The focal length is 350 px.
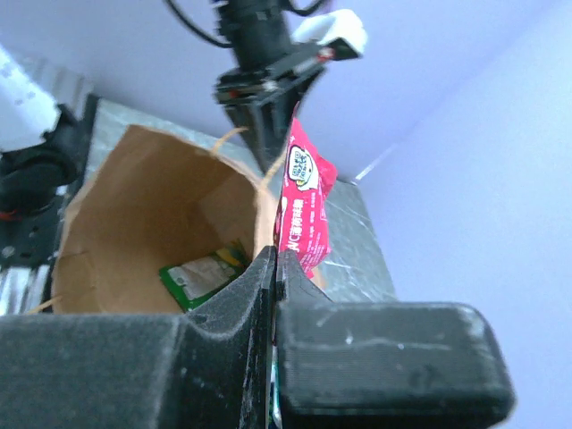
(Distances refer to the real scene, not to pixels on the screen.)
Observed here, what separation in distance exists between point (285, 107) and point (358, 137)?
0.628 m

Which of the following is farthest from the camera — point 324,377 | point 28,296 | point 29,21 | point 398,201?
point 398,201

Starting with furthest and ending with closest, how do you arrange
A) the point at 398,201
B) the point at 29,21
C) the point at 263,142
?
the point at 398,201 → the point at 29,21 → the point at 263,142

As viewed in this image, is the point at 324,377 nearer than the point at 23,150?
Yes

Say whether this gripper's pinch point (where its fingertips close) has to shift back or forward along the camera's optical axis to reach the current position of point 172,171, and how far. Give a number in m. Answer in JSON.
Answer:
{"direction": "forward", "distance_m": 0.262}

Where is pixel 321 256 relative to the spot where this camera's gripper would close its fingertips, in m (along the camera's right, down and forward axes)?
(0.017, 0.005, 0.023)

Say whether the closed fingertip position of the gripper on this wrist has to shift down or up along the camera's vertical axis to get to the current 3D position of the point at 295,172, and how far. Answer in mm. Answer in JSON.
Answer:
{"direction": "up", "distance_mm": 34}

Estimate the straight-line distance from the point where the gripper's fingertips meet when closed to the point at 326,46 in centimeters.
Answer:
26.3

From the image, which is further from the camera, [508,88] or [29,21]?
[508,88]

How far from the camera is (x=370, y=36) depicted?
2.281ft

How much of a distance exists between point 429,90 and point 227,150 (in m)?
0.503

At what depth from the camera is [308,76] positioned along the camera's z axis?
336 millimetres

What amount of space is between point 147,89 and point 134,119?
72 mm

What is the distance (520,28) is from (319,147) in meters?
0.509

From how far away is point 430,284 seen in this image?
81.3 cm

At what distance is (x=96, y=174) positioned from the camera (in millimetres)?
343

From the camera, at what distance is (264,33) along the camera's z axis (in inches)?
11.49

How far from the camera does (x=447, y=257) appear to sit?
795mm

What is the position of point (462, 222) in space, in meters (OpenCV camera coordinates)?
(0.380, 0.025, 0.782)

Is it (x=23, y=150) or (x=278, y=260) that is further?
(x=23, y=150)

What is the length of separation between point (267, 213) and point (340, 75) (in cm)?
53.5

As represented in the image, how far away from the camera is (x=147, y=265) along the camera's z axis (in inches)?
19.13

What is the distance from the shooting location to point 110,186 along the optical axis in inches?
14.39

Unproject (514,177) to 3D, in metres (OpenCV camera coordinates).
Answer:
(0.454, -0.071, 0.714)

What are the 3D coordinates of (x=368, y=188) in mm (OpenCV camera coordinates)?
(223, -70, 1034)

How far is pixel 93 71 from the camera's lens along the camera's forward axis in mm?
651

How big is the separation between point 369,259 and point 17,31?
826 mm
